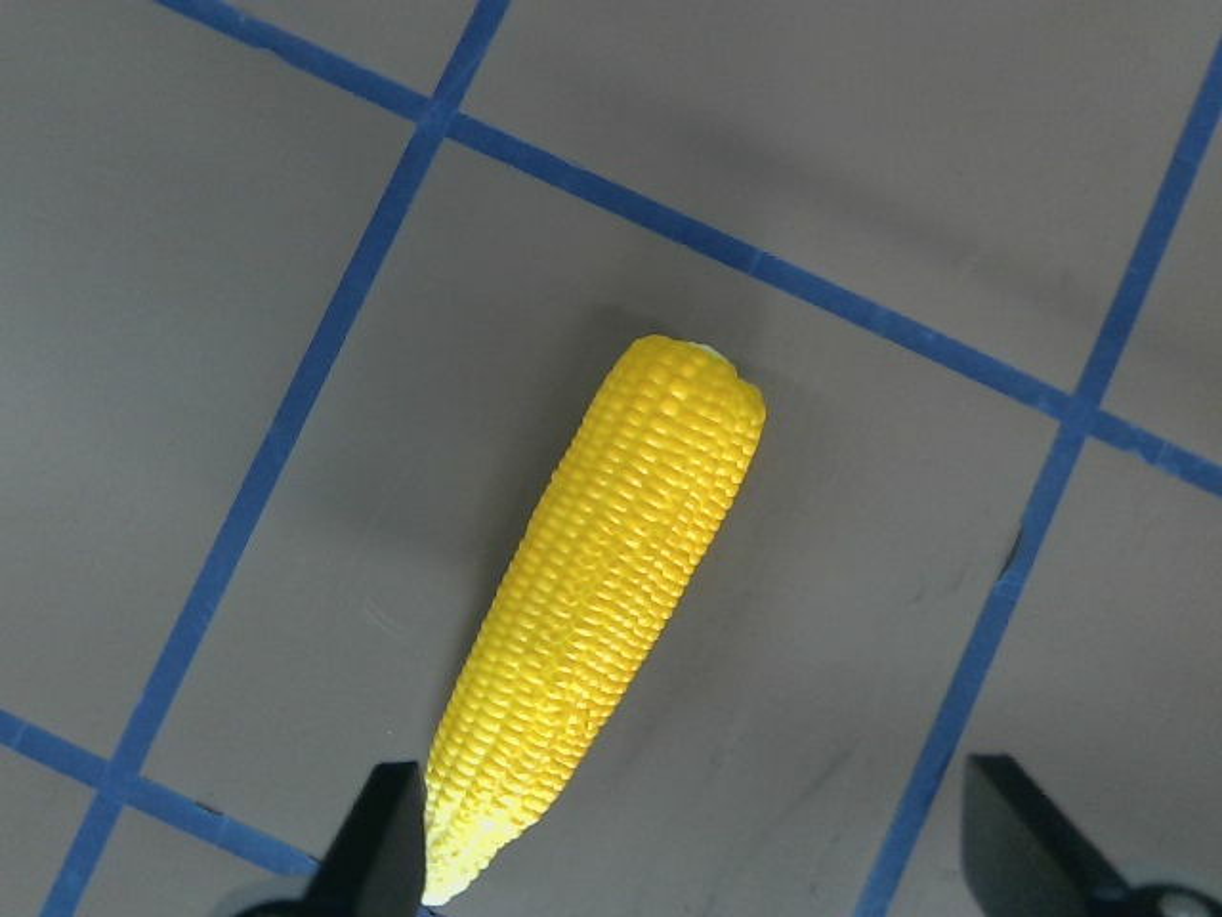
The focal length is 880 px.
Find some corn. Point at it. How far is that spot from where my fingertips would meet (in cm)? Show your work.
Where the fingertips would meet: pixel (684, 778), depth ≈ 16.0 cm
Corn: pixel (642, 488), depth ≈ 24.7 cm
Ahead = object depth - fingertip depth = 24.7 - 16.0 = 8.7 cm
Right of the fingertips ≈ -0.5 cm
Down from the fingertips ≈ -5.0 cm
Distance = sqrt(ahead^2 + right^2 + down^2) = sqrt(8.7^2 + (-0.5)^2 + (-5.0)^2) = 10.0 cm
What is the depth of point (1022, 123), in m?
0.30
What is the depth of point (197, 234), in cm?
29.2
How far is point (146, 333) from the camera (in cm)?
29.0
